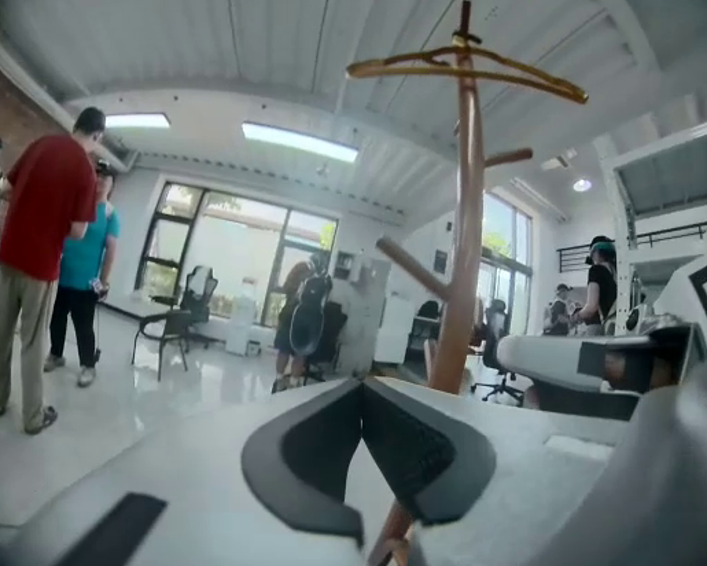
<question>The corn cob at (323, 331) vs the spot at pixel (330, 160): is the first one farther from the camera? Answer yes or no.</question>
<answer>Not found</answer>
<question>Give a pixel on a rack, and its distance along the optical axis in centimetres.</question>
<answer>(470, 193), 20cm</answer>
